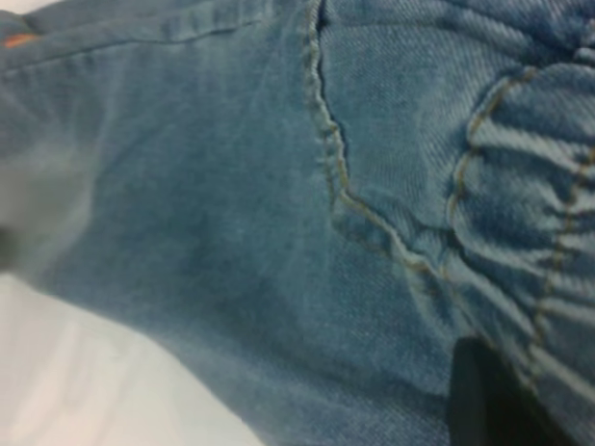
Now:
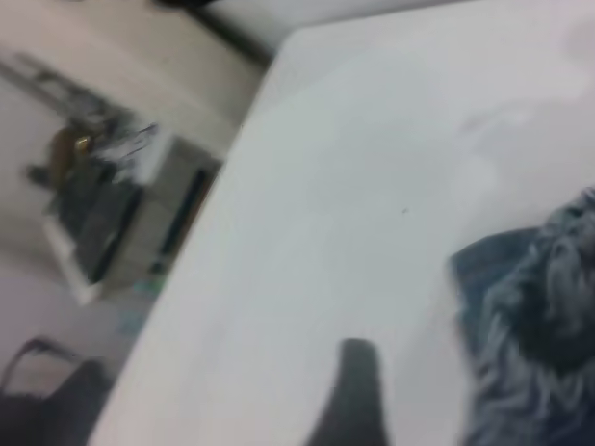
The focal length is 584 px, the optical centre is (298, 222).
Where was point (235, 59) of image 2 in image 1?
out of view
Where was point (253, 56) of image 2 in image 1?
out of view
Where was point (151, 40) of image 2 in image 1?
out of view
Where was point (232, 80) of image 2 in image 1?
out of view
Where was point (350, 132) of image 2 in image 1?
out of view
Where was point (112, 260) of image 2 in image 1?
out of view
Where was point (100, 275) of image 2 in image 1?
out of view
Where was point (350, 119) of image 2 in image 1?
out of view
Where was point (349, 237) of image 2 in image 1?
out of view
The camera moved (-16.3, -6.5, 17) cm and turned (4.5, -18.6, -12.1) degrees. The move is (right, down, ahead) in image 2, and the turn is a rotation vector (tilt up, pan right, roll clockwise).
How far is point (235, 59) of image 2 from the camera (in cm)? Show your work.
In image 1: out of view, so can't triangulate
Depth ≈ 73.9 cm
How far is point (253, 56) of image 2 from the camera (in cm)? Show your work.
In image 1: out of view, so can't triangulate
Depth ≈ 75.5 cm
